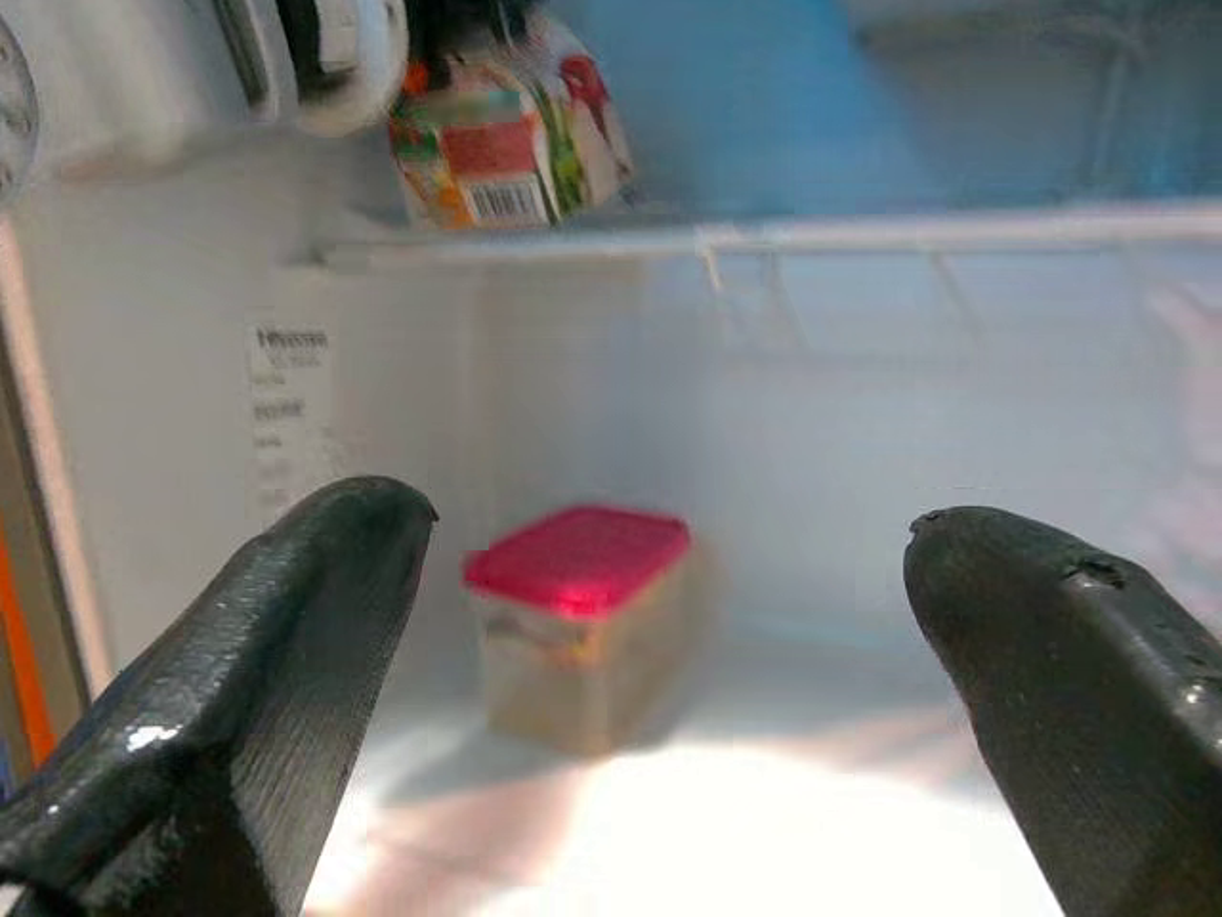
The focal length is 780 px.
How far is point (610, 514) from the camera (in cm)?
33.2
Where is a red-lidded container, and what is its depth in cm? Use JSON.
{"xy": [579, 593], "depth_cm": 26.0}
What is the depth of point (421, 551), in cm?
10.1
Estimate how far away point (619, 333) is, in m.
0.342
